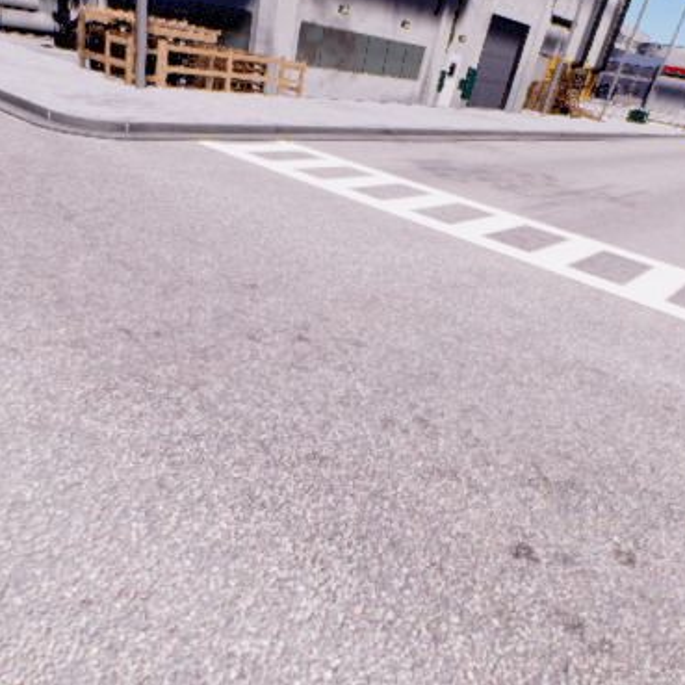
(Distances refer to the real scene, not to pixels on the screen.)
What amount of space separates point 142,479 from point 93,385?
106 cm

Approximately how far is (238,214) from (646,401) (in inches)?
221

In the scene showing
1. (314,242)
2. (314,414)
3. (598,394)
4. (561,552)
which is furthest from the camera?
(314,242)

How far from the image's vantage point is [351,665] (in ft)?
8.22

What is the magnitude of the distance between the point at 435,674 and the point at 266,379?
2.51 metres

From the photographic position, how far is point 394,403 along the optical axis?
4611 mm

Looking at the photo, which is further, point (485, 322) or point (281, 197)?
point (281, 197)

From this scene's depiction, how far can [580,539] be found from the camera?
3.62m

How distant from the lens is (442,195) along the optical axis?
12353 mm

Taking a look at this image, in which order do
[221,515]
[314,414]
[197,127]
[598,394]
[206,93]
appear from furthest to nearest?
[206,93]
[197,127]
[598,394]
[314,414]
[221,515]

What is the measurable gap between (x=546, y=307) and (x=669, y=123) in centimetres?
7672

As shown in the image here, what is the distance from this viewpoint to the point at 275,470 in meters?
3.59

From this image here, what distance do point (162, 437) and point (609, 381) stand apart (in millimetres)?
4225

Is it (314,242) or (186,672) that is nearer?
(186,672)

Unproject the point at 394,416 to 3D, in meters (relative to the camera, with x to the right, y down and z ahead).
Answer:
(0.37, 0.57, 4.44)

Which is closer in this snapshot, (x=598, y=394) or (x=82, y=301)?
(x=82, y=301)

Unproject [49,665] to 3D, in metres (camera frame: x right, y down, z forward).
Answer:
(-1.18, 1.30, 2.19)

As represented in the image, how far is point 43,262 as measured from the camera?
18.6 ft

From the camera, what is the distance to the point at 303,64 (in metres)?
22.0

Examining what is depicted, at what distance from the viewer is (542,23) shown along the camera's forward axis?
37573 mm

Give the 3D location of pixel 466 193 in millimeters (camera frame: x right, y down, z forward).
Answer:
(2536, -3042, 13010)

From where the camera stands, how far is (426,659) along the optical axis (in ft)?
8.58

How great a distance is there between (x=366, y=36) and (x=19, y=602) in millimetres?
27731
